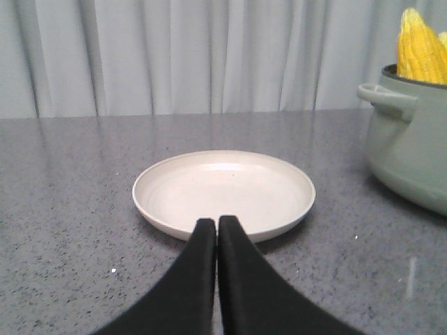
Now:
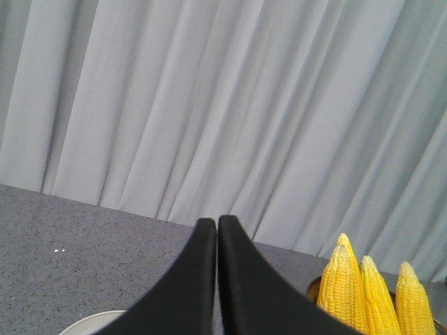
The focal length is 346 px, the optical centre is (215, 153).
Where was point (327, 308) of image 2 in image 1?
[411, 70]
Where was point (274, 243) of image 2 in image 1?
[339, 106]
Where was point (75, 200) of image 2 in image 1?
[131, 116]
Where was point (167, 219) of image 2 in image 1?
[222, 111]
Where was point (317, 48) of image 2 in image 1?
out of view
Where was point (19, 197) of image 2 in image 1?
[79, 123]
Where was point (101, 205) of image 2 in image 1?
[156, 113]
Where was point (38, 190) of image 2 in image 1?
[94, 114]
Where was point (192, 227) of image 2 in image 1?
[248, 112]
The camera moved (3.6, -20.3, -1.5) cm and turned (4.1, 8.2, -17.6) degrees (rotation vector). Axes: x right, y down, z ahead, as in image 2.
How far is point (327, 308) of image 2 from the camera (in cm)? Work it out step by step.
In image 1: (411, 70)
Lens distortion: small
With the camera's turn undone = (411, 70) rotated by (-4.1, -8.2, 17.6) degrees = (360, 151)
Disparity in y = 151 - 308 = -157 px
Pixels from centre = 151 - 153 = -2 px
Depth = (focal length × move down - pixels from centre × move ahead) / disparity = (346 × (-20.3) - (-2) × (-1.5)) / (-157) = (-7023.8 - 3) / (-157) = -7026.8 / (-157) = 44.8 cm
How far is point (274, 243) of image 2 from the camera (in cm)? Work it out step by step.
In image 1: (339, 106)
Lens distortion: small
With the camera's turn undone = (339, 106) rotated by (-4.1, -8.2, 17.6) degrees = (290, 163)
Disparity in y = 163 - 243 = -80 px
Pixels from centre = 163 - 153 = 10 px
Depth = (focal length × move down - pixels from centre × move ahead) / disparity = (346 × (-20.3) - 10 × (-1.5)) / (-80) = (-7023.8 - (-15)) / (-80) = -7008.8 / (-80) = 87.6 cm
